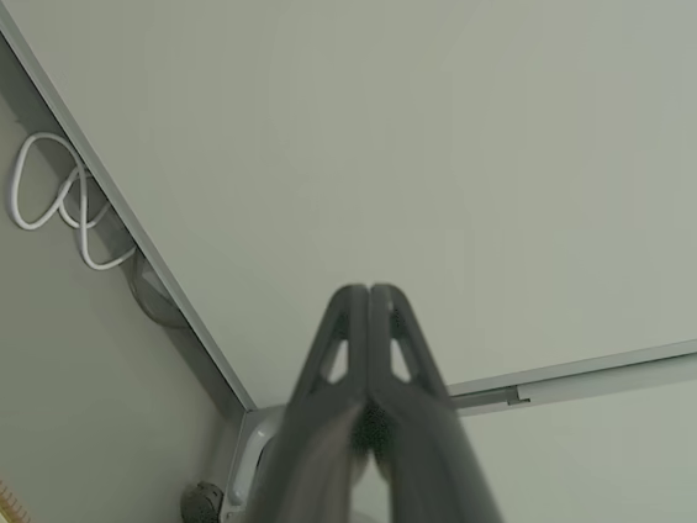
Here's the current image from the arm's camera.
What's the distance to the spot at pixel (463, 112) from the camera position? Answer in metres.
0.68 metres

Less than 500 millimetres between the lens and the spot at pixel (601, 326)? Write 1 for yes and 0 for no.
0

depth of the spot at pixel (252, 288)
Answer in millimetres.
850 millimetres

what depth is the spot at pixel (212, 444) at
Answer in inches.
39 inches

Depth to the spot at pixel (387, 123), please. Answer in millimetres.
692 millimetres

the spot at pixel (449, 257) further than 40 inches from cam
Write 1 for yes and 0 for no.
0

